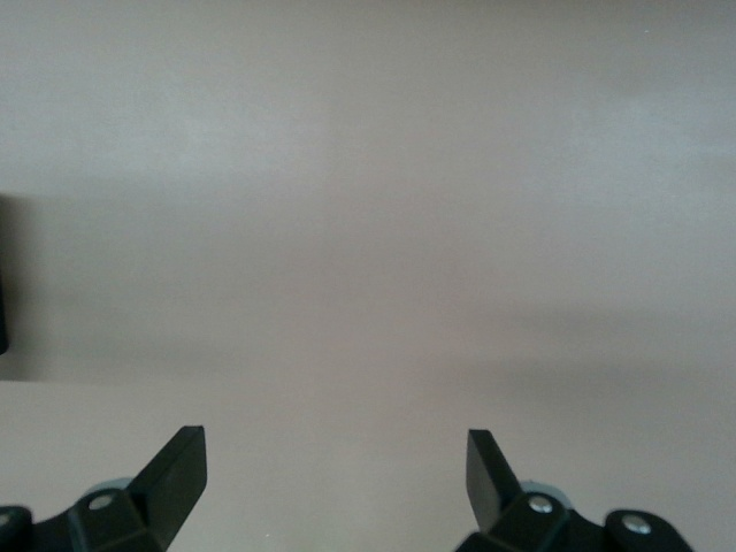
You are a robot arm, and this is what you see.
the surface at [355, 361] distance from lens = 58.8 centimeters.
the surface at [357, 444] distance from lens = 60.8 centimeters.
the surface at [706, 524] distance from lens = 60.4 centimeters.
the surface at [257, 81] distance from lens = 53.6 centimeters.
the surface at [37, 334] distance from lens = 60.2 centimeters.
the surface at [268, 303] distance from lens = 58.0 centimeters.
